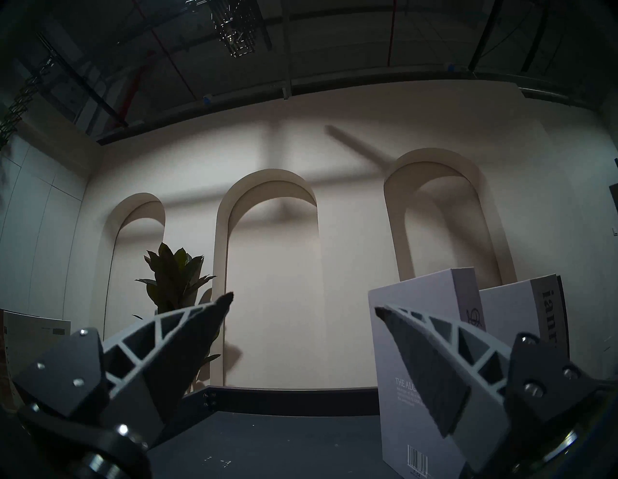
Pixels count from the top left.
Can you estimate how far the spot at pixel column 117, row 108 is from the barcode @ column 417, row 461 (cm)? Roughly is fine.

About 487 cm apart.

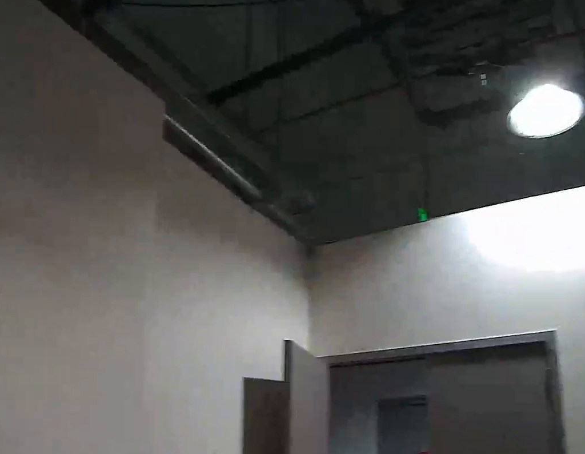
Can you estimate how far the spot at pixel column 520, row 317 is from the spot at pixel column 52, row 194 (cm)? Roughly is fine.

About 264 cm apart.

